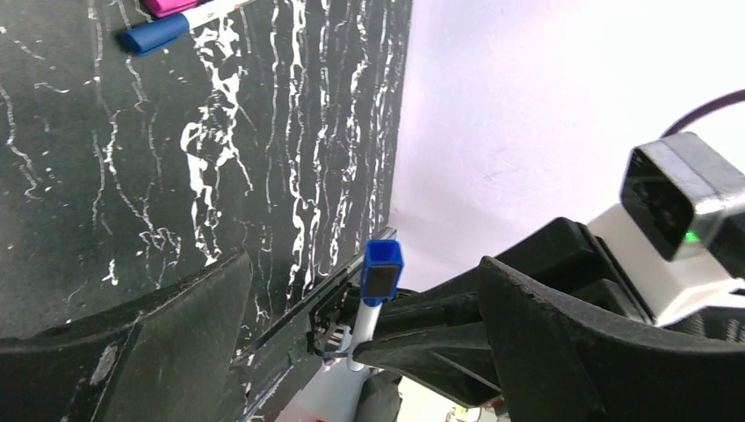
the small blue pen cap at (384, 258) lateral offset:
0.9 cm right.
